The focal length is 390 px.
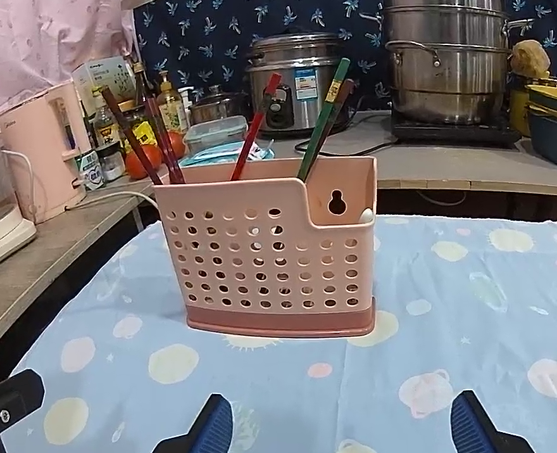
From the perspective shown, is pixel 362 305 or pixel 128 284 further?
pixel 128 284

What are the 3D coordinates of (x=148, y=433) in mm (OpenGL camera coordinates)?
(-108, -154, -265)

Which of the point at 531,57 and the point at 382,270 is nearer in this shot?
the point at 382,270

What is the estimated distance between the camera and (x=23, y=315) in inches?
17.21

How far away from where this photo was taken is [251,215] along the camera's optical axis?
0.311m

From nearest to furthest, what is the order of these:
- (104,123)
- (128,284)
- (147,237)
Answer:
(128,284)
(147,237)
(104,123)

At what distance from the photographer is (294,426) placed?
253 millimetres

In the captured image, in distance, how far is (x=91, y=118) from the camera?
1.064m

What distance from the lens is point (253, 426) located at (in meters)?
0.259

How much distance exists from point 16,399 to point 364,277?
0.879 feet

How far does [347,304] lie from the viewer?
0.330 meters

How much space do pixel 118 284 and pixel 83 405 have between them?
7.64 inches

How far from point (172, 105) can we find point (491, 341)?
1052mm

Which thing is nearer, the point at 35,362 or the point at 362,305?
the point at 362,305

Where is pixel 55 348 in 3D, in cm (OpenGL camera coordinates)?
(-25.7, -12.1, -37.6)

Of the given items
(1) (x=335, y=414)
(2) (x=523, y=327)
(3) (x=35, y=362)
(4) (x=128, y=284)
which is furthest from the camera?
(4) (x=128, y=284)

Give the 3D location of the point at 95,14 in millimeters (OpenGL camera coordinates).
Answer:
(-585, 677, -994)

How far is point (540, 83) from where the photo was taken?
2.500 ft

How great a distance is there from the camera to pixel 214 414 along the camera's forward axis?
0.312ft

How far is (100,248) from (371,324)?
47.5 centimetres

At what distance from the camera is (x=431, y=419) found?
0.235 meters

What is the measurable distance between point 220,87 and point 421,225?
35.46 inches

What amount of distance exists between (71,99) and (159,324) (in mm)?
519
